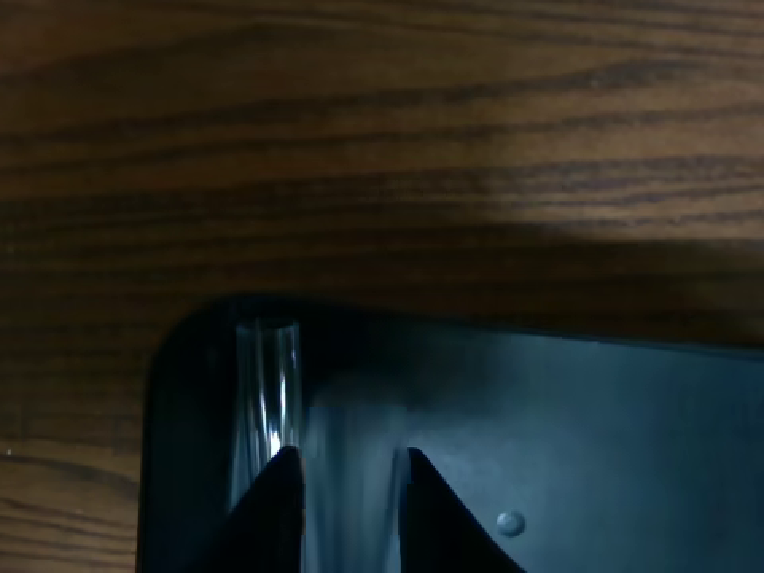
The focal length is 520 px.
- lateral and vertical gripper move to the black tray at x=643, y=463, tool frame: 8.3 centimetres to the right, 3.5 centimetres down.
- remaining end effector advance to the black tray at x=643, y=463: 4.0 centimetres.
